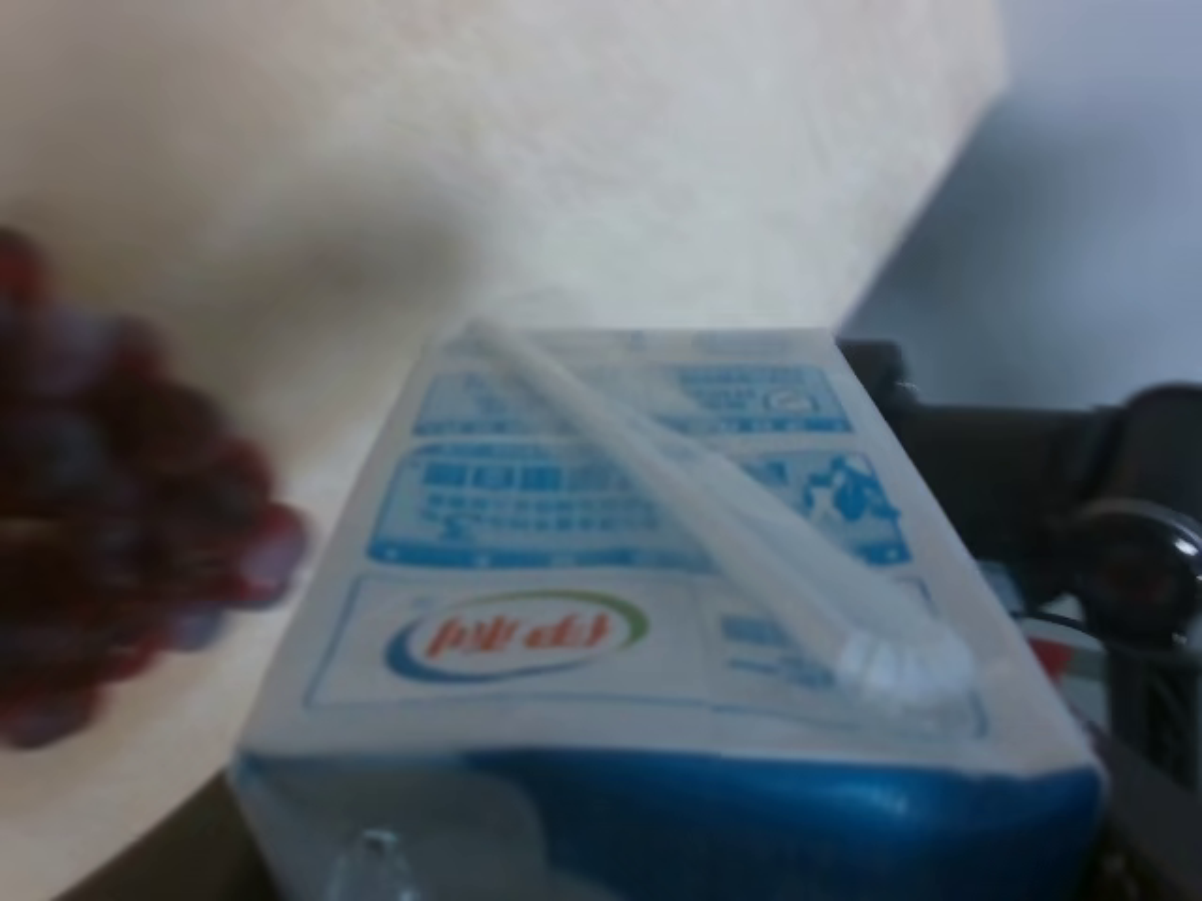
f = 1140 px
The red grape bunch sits 23.3cm from the camera.
